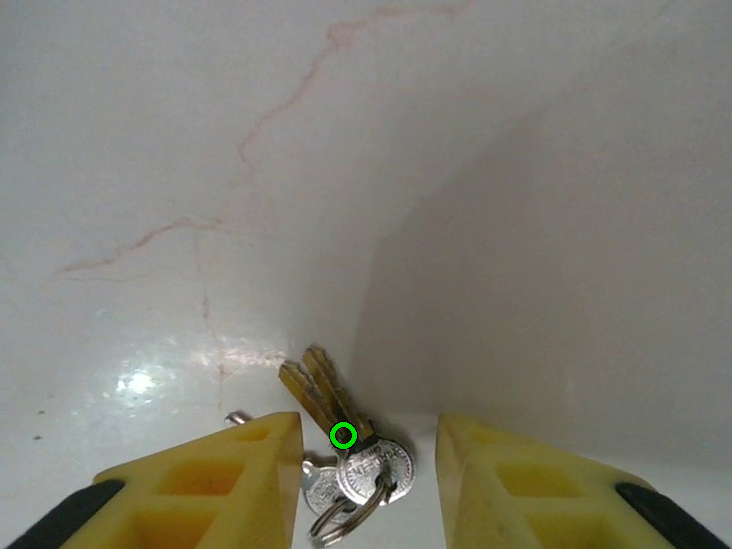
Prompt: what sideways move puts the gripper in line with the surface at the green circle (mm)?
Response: left 6 millimeters

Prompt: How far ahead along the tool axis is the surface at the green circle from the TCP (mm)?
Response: 7 millimeters

